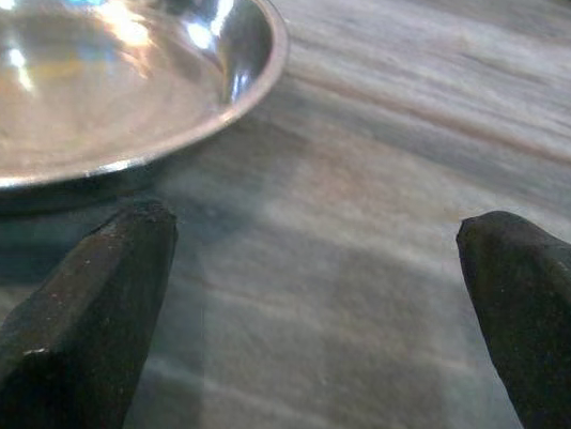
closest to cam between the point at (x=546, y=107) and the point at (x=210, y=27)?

In the depth comparison of the point at (x=546, y=107) and the point at (x=210, y=27), the closer one is the point at (x=210, y=27).

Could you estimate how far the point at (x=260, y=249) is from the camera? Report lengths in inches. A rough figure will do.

Relative to the camera, the point at (x=260, y=249) sits at a depth of 5 in.

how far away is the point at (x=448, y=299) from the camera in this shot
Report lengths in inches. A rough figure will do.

The point at (x=448, y=299) sits 5 in from the camera.

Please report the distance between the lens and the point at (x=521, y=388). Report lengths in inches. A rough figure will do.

The point at (x=521, y=388) appears at a camera distance of 3 in.

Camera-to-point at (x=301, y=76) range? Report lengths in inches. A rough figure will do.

The image puts the point at (x=301, y=76) at a depth of 8 in.

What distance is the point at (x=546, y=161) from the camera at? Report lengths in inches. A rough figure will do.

The camera sees the point at (x=546, y=161) at a depth of 7 in.

